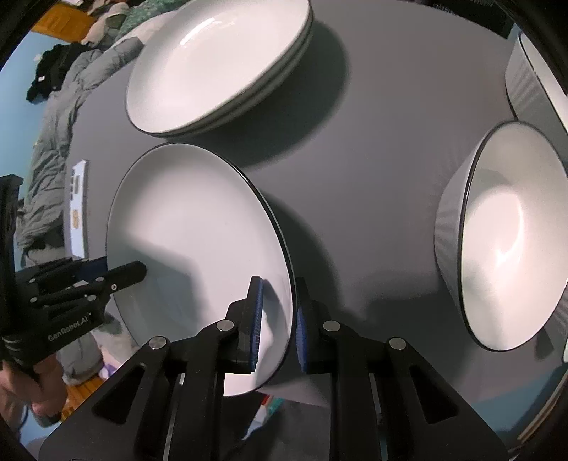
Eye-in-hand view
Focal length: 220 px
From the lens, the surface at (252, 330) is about 78 mm away.
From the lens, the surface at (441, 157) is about 94 mm away.
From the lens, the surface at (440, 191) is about 96 mm away.
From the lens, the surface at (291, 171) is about 123 mm away.
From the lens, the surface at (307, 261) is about 124 mm away.
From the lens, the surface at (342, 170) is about 114 mm away.
